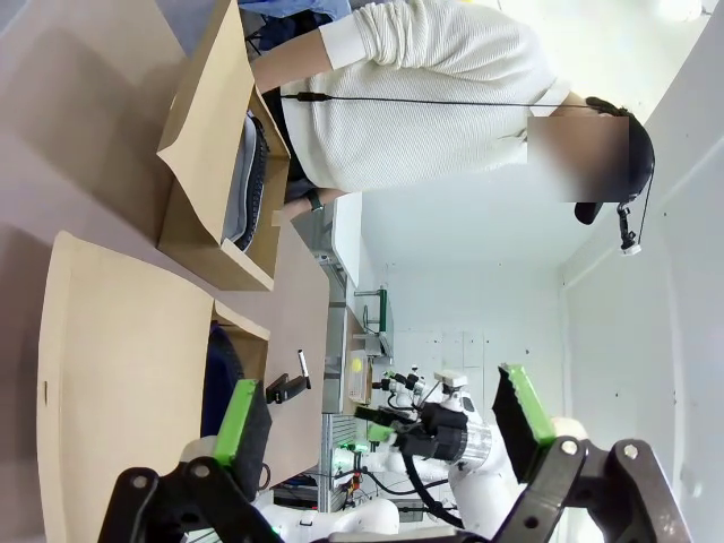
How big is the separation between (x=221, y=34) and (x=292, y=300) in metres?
0.681

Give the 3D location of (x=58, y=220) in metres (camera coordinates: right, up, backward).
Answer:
(-0.262, 0.050, -0.284)

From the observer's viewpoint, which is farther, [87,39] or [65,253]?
[87,39]

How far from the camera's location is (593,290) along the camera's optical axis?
3679 mm

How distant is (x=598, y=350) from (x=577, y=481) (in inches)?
159.64

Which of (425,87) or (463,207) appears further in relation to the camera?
(463,207)

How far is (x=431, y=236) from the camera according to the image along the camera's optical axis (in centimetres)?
412.0

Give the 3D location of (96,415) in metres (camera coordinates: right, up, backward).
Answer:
(-0.190, -0.099, -0.240)

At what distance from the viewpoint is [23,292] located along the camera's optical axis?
0.246 meters

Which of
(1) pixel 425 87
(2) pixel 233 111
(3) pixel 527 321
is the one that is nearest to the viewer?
(2) pixel 233 111

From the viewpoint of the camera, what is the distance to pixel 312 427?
108.5cm

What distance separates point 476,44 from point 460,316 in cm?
382.4

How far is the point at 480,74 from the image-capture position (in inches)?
27.63

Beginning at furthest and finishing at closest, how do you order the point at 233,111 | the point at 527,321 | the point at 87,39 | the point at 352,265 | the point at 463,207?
the point at 527,321
the point at 463,207
the point at 352,265
the point at 233,111
the point at 87,39

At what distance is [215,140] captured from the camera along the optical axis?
36.2 cm

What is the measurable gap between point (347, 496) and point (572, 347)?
302.5cm

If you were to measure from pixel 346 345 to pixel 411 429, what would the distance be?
158.0 centimetres

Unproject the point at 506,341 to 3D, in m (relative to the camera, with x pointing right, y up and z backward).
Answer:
(1.534, -0.675, -4.145)

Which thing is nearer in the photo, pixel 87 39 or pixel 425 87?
pixel 87 39

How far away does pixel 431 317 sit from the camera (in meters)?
4.303

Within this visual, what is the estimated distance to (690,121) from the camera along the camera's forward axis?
206.5cm

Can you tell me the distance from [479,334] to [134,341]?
13.761 feet

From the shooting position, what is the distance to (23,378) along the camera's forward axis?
240 millimetres
